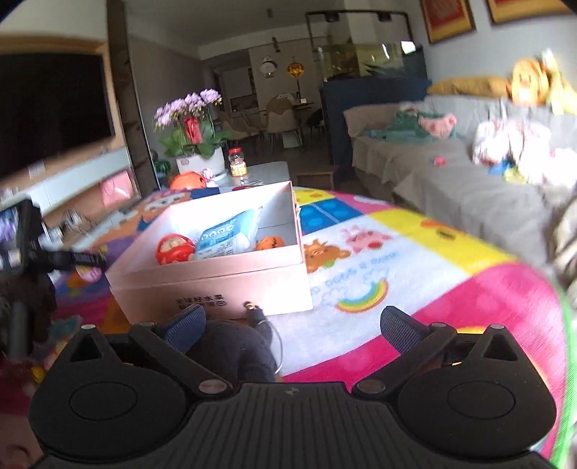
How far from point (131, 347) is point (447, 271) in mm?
257

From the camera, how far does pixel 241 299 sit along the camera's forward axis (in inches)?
9.01

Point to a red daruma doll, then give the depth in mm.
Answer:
(174, 248), 293 mm

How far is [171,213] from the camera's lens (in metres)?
0.38

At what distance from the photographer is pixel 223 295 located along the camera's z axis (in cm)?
22.6

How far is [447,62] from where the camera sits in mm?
1455

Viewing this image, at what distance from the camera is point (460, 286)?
0.679ft

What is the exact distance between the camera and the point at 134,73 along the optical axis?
2.15 metres

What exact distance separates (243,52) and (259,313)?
5.85 m

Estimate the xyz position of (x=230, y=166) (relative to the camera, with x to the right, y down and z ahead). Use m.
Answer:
(-0.317, -0.399, 1.322)

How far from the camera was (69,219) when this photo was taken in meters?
1.67

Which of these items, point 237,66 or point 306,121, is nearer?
point 306,121

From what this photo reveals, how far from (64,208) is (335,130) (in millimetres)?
2369

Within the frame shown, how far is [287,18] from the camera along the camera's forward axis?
11.769 feet

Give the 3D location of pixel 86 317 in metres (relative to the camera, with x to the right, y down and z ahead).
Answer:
(-0.272, 0.097, 0.269)

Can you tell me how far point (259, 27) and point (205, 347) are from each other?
5.61 meters

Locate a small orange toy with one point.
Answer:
(268, 242)

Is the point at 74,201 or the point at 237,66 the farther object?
the point at 237,66

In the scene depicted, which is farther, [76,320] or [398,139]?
[398,139]

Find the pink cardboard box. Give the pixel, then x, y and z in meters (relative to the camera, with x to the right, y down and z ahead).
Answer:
(213, 284), at (-0.068, 0.035, 0.221)

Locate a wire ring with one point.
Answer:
[237,346]
